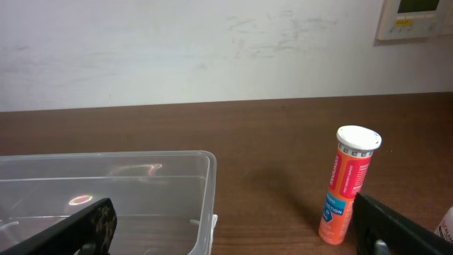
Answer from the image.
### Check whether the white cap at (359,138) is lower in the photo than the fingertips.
No.

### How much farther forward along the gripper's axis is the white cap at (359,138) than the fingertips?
9.9 cm more.

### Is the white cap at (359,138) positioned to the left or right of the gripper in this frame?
It's right for the white cap at (359,138).

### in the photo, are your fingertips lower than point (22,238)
No.

